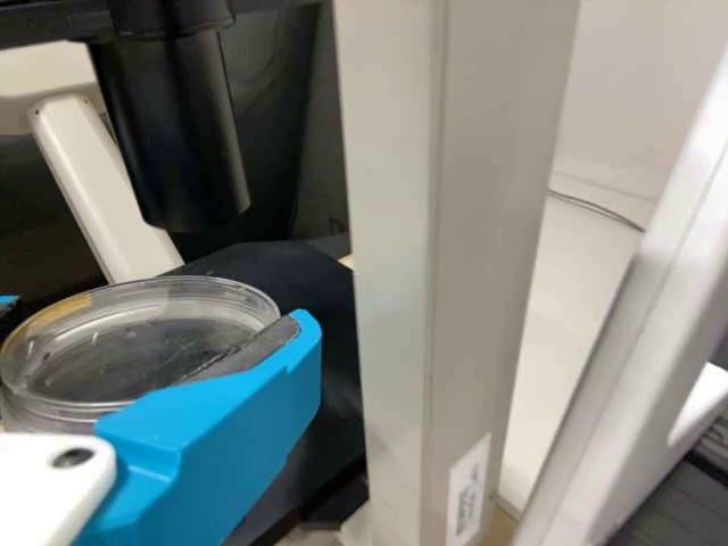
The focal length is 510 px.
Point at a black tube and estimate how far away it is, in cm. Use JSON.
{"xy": [165, 90], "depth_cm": 15.7}
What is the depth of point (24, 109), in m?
0.300
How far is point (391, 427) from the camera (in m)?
0.125
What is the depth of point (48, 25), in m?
0.128
